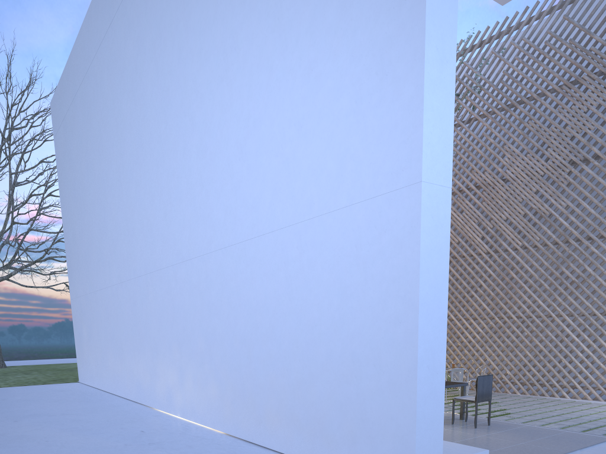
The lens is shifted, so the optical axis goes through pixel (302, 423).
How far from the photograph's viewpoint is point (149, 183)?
454 centimetres

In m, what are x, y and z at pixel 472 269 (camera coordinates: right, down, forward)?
(2.12, -1.91, 6.08)

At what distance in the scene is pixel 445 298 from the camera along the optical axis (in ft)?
7.20

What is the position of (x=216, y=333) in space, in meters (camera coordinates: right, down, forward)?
(-0.67, -0.69, 3.76)

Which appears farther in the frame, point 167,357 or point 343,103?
point 167,357

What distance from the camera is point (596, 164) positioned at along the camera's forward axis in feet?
16.0

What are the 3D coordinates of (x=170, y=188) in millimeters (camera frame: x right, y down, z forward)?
(-1133, -1996, 4154)

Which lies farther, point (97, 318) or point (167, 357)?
point (97, 318)

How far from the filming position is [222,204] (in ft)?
11.3

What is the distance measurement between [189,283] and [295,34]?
6.47 ft

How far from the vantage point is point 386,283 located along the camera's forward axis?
7.35 ft

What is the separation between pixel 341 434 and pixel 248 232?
1.52m

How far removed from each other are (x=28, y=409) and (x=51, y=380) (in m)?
3.74

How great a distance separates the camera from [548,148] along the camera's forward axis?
5.25 metres

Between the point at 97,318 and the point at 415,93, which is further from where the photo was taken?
the point at 97,318

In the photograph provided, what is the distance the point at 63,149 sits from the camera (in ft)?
23.8

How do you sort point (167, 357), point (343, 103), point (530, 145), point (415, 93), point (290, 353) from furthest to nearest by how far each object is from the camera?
point (530, 145), point (167, 357), point (290, 353), point (343, 103), point (415, 93)

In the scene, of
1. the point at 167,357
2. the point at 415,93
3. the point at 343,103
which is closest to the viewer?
the point at 415,93

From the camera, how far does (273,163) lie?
113 inches

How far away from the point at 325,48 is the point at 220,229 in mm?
1391

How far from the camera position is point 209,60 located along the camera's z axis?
3.34 metres

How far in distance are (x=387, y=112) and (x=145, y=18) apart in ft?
11.1

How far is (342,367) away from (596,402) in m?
3.78
